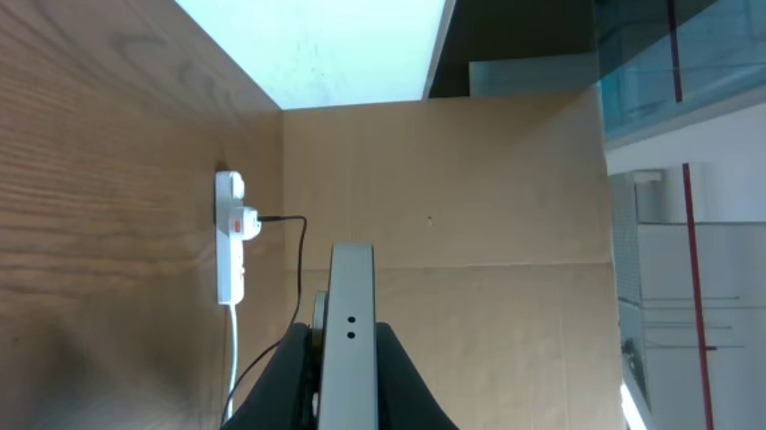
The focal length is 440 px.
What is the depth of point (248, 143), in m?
0.865
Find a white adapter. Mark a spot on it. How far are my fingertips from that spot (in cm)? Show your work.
Where the fingertips would meet: pixel (337, 346), depth ≈ 9.5 cm
White adapter: pixel (236, 223), depth ≈ 66.2 cm
Forward = object depth - fingertip depth = 66.2 - 9.5 = 56.7 cm
Right of the fingertips ≈ -15.9 cm
Down from the fingertips ≈ 1.3 cm
Straight-line distance = sqrt(forward^2 + right^2 + down^2) = sqrt(56.7^2 + (-15.9)^2 + 1.3^2) = 58.9 cm
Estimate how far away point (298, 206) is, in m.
1.125
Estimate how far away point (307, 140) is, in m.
1.129
